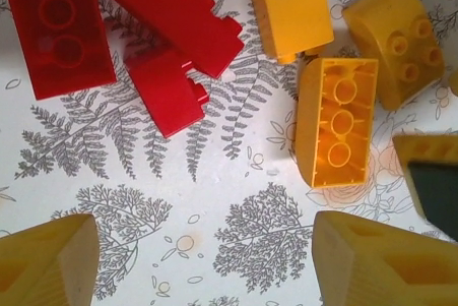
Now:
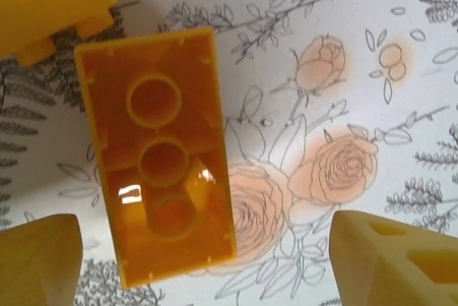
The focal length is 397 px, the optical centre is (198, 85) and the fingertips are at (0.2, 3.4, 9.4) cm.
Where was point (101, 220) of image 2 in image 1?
[283, 158]
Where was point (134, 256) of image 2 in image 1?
[317, 172]
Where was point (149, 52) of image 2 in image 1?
[350, 66]
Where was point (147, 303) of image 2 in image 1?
[293, 217]
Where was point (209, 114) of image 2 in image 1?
[366, 102]
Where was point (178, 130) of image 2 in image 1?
[351, 107]
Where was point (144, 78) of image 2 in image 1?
[343, 79]
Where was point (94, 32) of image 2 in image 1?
[313, 53]
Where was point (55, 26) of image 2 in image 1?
[304, 48]
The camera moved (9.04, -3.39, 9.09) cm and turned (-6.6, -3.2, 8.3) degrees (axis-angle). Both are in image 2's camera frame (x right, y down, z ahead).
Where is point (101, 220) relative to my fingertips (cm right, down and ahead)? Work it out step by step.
Match in image 1: (283, 158)
Lens distortion: small
Corrected for the turn = (283, 158) rotated by (6.6, 3.2, -8.3) degrees = (312, 98)
Parallax in x = 312 - 101 = 211 px
Pixels from centre = 312 - 198 = 114 px
Depth = (focal length * move right - pixels from centre * move ahead) / parallax = (397 * 9.04 - 114 * 9.09) / 211 = (3588.88 - 1036.26) / 211 = 2552.62 / 211 = 12.1 cm
Right of the camera = (x - centre x) * depth / focal length = (101 - 198) * 12.1 / 397 = -3.0 cm
Down from the camera = (y - centre y) * depth / focal length = (220 - 85) * 12.1 / 397 = 4.1 cm
Offset = (right, down, depth) - fingertips = (-3.0, 4.1, 12.1) - (0.2, 3.4, 9.4) = (-3.2, 0.7, 2.7) cm
Between the fingers? no
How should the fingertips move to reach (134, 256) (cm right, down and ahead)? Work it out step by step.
Match in image 1: (317, 172)
Lens distortion: small
Corrected for the turn = (317, 172) rotated by (6.6, 3.2, -8.3) degrees = (348, 107)
Parallax in x = 348 - 134 = 214 px
Pixels from centre = 348 - 198 = 150 px
Depth = (focal length * move right - pixels from centre * move ahead) / parallax = (397 * 9.04 - 150 * 9.09) / 214 = (3588.88 - 1363.5) / 214 = 2225.38 / 214 = 10.4 cm
Right of the camera = (x - centre x) * depth / focal length = (134 - 198) * 10.4 / 397 = -1.7 cm
Down from the camera = (y - centre y) * depth / focal length = (256 - 85) * 10.4 / 397 = 4.5 cm
Offset = (right, down, depth) - fingertips = (-1.7, 4.5, 10.4) - (0.2, 3.4, 9.4) = (-1.9, 1.1, 1.0) cm
Between the fingers? maybe
